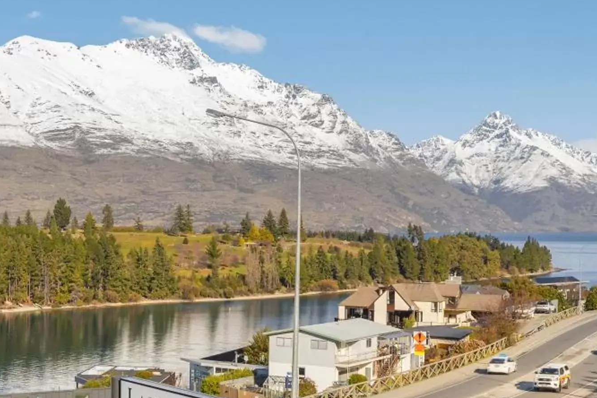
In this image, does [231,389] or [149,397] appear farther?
[231,389]

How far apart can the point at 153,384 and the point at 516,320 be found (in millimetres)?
72944

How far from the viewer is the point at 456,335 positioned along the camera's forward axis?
6930 cm

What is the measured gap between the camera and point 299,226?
21.4 meters

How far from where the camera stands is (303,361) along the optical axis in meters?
55.4

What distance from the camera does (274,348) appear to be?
54.5m

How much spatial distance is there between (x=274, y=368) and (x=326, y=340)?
11.6 ft

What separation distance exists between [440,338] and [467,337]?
2654mm

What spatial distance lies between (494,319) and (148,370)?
28.4 m

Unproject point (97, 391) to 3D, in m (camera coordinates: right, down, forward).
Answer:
(-12.48, 12.01, 55.18)

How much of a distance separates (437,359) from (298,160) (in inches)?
1615

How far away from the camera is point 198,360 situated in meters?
61.7

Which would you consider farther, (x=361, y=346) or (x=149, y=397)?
(x=361, y=346)

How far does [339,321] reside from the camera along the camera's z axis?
196ft

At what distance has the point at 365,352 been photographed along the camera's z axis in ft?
186

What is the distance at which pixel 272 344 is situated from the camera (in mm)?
54673

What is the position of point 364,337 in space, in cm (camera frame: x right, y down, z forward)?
(409, 871, 5657)

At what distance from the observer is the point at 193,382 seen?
187 feet

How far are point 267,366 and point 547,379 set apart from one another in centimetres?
1914

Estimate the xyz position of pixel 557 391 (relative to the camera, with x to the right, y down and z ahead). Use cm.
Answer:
(1381, 1033, 4901)
